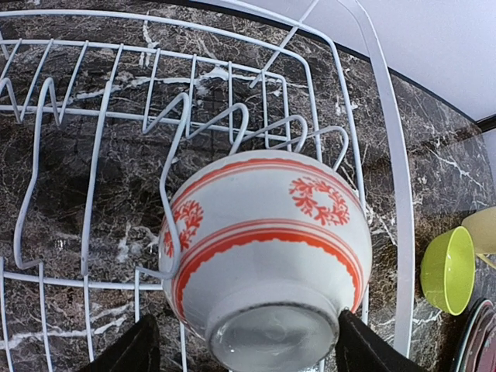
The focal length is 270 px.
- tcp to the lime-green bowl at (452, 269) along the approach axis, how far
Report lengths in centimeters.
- 15.1 centimeters
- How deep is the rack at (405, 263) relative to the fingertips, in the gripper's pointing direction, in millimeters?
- 24 millimeters
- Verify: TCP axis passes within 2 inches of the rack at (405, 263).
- No
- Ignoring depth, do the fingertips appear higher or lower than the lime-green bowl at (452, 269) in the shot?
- Lower
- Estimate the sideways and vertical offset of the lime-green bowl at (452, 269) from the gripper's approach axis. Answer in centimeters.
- Right by 29.7 centimeters, then down by 13.5 centimeters
